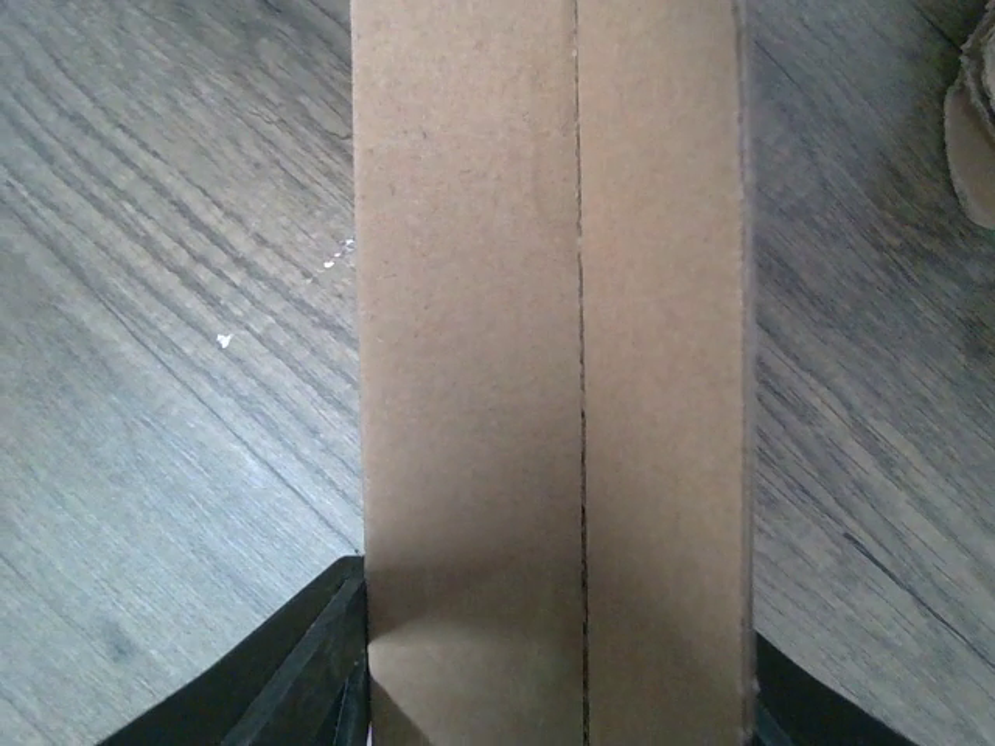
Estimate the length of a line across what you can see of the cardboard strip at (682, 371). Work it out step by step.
True size ≈ 1.9 cm
Edges: (585, 373), (750, 371)
Size in pixels = √((750 − 585)² + (373 − 371)²) = 165 px
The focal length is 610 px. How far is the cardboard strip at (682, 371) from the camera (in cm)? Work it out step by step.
Depth = focal length × true size ÷ size in pixels = 610 × 1.9 ÷ 165 = 7.0 cm
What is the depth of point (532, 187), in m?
0.074
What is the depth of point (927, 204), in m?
0.202
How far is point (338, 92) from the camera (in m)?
0.211
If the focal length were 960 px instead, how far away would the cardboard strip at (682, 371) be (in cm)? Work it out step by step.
Depth = focal length × true size ÷ size in pixels = 960 × 1.9 ÷ 165 = 11.1 cm
